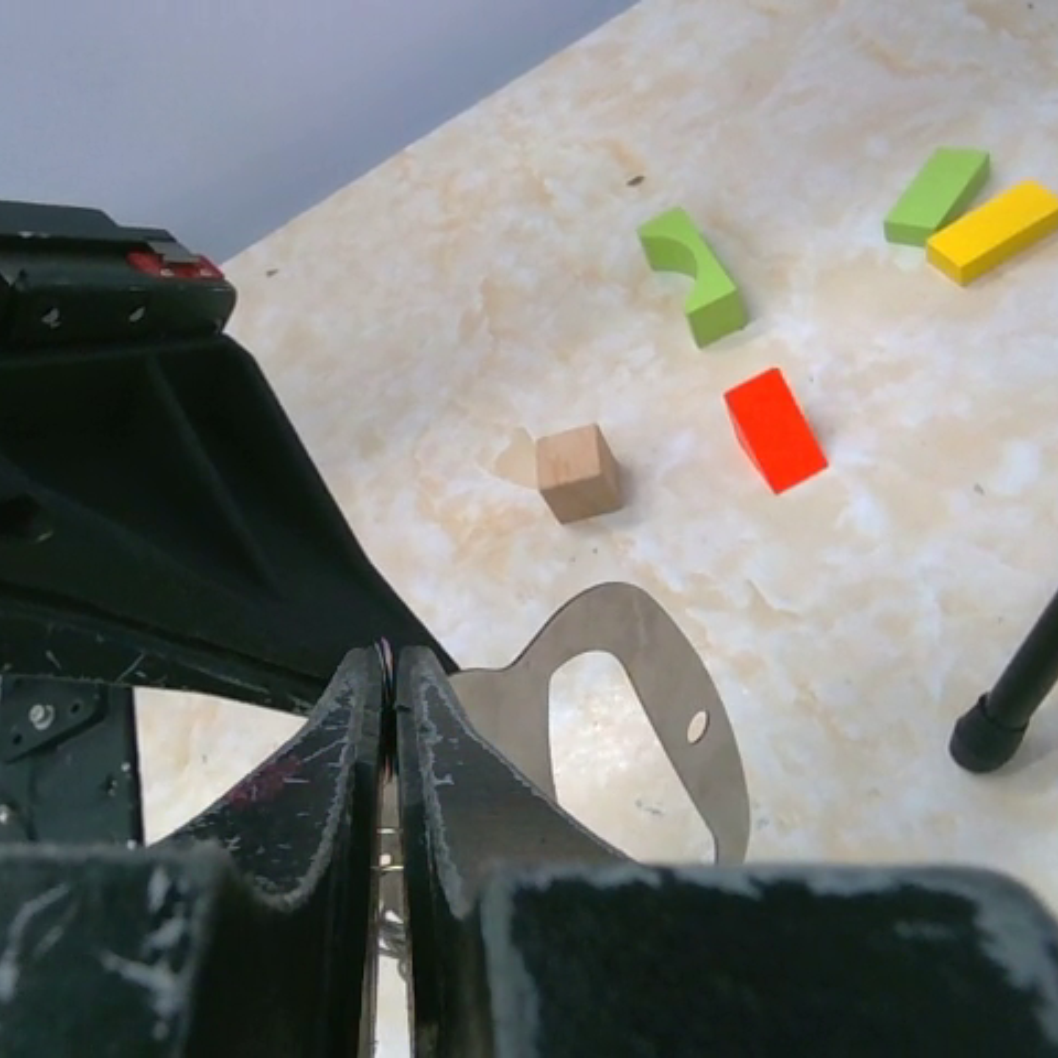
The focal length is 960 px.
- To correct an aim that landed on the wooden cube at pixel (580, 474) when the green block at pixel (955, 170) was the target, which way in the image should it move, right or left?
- right
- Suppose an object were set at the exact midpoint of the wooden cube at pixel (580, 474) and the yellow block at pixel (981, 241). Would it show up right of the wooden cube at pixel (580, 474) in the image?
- yes
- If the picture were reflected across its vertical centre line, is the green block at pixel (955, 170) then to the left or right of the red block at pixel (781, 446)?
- left
